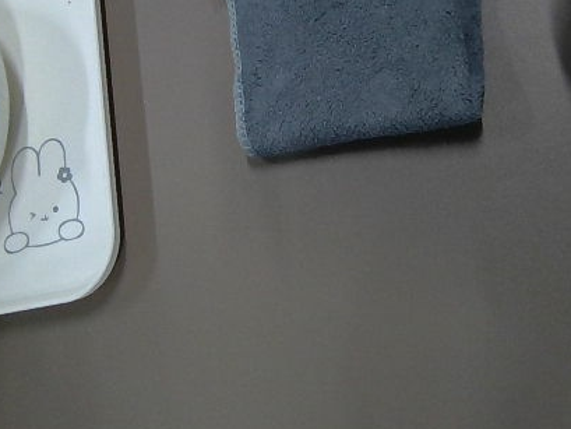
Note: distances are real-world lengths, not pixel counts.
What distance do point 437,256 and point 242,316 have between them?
10.6cm

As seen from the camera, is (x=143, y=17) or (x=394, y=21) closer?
(x=394, y=21)

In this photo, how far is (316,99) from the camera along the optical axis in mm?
319

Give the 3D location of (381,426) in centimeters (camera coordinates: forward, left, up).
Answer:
(30.2, -4.5, -9.9)

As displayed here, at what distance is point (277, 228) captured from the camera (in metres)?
0.33

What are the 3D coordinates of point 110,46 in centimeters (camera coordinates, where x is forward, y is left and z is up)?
(39.0, 10.3, 10.0)

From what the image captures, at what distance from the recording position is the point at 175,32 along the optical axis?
1.218 feet

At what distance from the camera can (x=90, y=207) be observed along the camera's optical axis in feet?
1.26

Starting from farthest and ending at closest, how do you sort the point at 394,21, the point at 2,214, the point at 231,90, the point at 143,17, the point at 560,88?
the point at 2,214 > the point at 143,17 > the point at 231,90 > the point at 394,21 > the point at 560,88

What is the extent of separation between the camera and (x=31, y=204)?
401 millimetres

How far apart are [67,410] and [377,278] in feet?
0.64

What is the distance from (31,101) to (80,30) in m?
0.05

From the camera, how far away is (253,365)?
1.091 feet

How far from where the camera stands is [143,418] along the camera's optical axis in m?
0.36

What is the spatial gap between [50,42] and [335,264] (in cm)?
23.1

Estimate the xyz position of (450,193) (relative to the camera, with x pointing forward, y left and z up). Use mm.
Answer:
(298, -77, 10)

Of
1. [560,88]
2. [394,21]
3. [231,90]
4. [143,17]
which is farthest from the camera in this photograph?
[143,17]

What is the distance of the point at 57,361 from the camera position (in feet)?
1.26

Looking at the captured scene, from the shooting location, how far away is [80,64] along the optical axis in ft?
1.30

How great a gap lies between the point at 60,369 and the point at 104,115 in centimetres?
14.7

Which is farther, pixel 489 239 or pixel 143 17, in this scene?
pixel 143 17

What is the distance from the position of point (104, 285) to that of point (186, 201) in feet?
0.23
